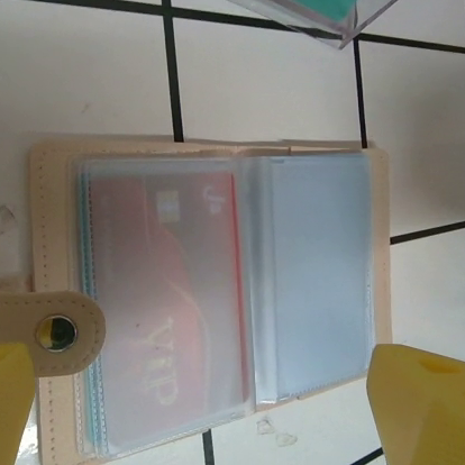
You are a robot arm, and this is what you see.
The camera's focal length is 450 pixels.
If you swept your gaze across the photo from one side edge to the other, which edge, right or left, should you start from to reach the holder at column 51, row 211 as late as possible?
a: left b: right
b
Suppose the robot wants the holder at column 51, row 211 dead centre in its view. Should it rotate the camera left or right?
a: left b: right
a
